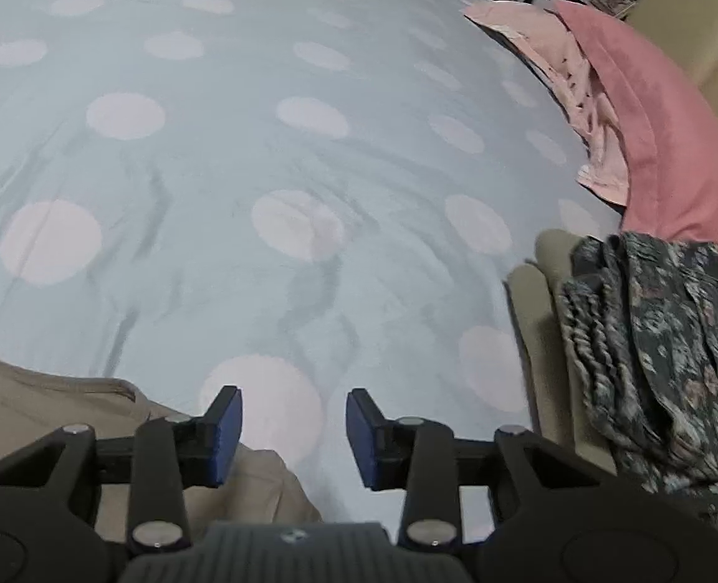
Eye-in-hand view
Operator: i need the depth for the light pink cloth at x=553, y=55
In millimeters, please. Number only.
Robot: 793
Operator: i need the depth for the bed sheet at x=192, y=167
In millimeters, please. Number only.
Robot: 343
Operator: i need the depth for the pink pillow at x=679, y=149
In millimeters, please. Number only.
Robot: 525
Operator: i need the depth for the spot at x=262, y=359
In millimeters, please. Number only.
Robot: 275
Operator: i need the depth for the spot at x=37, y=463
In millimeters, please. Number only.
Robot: 68
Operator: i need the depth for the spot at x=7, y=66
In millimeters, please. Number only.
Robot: 334
